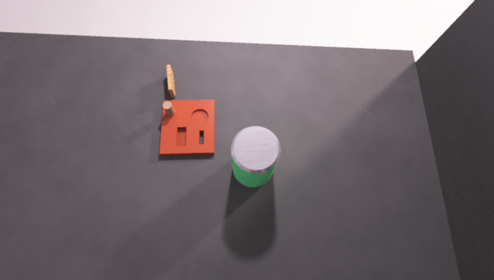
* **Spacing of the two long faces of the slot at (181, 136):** 1.8 centimetres
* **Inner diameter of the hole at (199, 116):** 3.3 centimetres
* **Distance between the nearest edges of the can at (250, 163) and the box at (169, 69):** 17.4 centimetres
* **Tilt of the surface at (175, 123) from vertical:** 89°
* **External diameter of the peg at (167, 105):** 1.6 centimetres
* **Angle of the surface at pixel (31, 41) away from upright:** 90°
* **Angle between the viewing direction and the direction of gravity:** 21°
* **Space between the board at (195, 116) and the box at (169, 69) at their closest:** 1.2 centimetres
